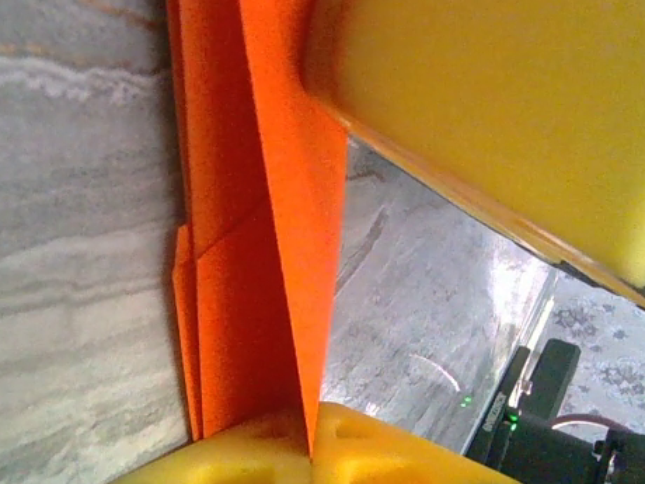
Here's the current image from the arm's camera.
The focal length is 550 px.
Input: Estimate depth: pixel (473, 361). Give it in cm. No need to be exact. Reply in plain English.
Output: The camera is 28cm from pixel (473, 361).
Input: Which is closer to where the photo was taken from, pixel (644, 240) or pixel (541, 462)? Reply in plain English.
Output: Should be pixel (644, 240).
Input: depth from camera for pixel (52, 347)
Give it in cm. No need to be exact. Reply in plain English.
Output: The depth is 5cm.
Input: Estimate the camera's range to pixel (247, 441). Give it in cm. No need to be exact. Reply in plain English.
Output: Depth: 8cm.
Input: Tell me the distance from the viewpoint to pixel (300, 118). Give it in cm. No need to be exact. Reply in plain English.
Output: About 7cm from the camera.
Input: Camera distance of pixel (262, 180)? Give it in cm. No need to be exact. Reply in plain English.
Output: It's roughly 7cm from the lens.
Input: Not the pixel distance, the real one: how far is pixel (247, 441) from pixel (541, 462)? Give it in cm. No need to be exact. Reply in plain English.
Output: Around 35cm.
